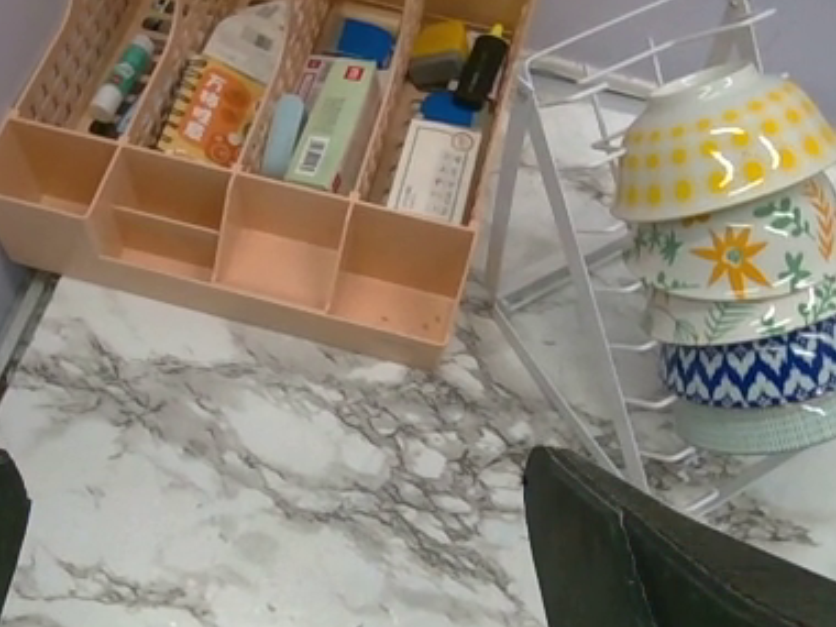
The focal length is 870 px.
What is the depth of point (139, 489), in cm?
56.7
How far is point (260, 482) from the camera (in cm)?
57.1
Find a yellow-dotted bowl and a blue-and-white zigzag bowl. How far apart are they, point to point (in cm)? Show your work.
Yellow-dotted bowl: at (727, 137), depth ≈ 41.8 cm
Blue-and-white zigzag bowl: at (795, 368), depth ≈ 45.0 cm
Offset across the image ≈ 12.4 cm
Depth offset = 45.0 - 41.8 = 3.2 cm
Straight-line distance = sqrt(offset across the image^2 + depth offset^2) = sqrt(12.4^2 + 3.2^2) = 12.8 cm
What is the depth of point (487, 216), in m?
0.65
